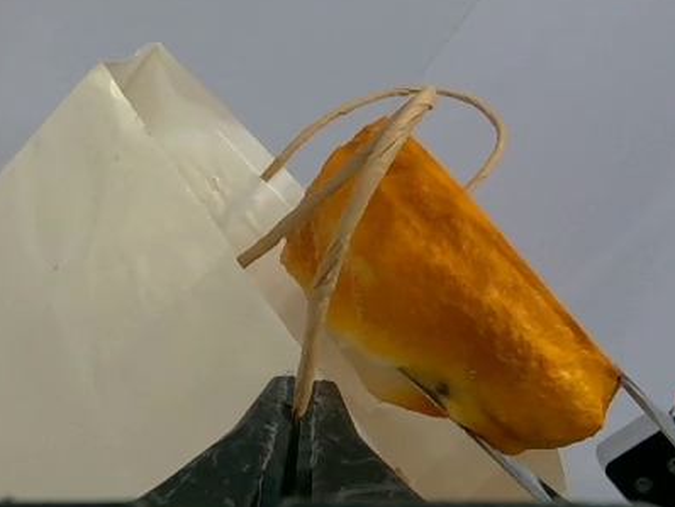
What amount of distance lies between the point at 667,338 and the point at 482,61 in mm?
299

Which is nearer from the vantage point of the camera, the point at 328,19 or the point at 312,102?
the point at 328,19

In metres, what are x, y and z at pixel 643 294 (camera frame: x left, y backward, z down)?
(-0.270, -0.588, 0.036)

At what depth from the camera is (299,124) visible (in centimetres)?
56.5

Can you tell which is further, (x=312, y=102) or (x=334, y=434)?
(x=312, y=102)

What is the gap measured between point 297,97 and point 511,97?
0.209 metres

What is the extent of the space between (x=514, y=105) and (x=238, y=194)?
39.7cm

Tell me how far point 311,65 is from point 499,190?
22.3 centimetres

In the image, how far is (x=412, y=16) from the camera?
57.4 cm

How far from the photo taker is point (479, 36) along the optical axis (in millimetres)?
631

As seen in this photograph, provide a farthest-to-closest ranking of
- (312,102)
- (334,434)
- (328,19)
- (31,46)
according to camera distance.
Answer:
(312,102)
(328,19)
(31,46)
(334,434)

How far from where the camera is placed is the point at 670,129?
0.566 m

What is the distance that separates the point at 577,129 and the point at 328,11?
24.7 centimetres

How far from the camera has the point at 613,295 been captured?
60.1cm

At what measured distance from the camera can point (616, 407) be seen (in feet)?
1.994

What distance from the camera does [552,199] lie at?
61.7cm

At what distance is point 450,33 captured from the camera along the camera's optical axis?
0.635 m

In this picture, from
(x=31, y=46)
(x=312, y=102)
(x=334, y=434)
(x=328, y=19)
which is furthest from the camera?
(x=312, y=102)

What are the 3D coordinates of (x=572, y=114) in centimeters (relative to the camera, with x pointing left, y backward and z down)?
(-20.6, -60.1, -12.1)

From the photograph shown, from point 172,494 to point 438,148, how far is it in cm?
60.6

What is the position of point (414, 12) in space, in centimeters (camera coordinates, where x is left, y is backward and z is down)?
(-6.4, -57.2, -19.8)

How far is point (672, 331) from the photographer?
0.581 meters

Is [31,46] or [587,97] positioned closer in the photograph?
[31,46]
